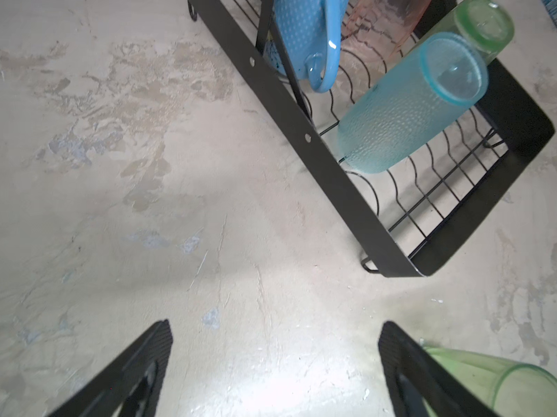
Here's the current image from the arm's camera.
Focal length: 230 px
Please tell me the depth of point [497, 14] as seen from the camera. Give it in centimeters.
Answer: 24.2
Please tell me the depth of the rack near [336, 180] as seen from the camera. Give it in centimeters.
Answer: 22.2
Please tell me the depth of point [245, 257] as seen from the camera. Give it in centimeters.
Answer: 24.3
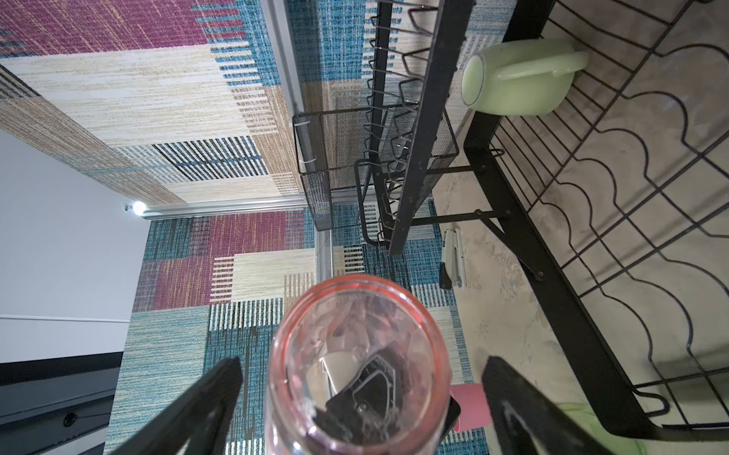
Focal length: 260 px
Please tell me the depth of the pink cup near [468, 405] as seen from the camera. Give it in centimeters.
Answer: 52.8
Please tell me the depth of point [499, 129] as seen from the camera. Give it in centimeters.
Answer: 46.2
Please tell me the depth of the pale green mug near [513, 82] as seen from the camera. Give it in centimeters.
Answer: 30.6
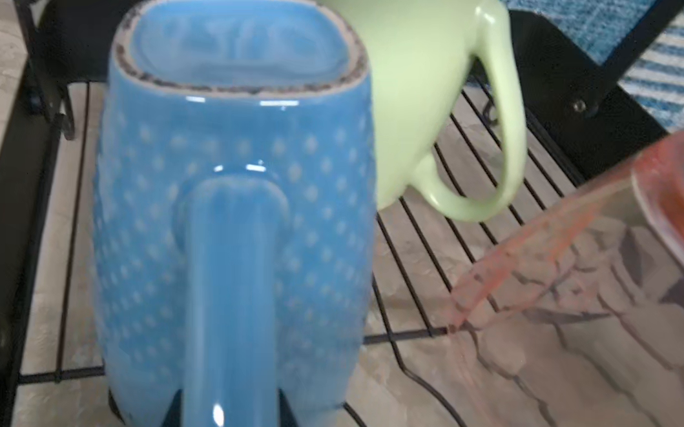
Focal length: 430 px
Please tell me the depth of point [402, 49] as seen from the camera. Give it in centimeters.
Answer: 14.4
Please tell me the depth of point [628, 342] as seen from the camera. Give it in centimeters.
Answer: 13.7
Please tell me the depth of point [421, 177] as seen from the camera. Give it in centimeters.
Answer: 20.2
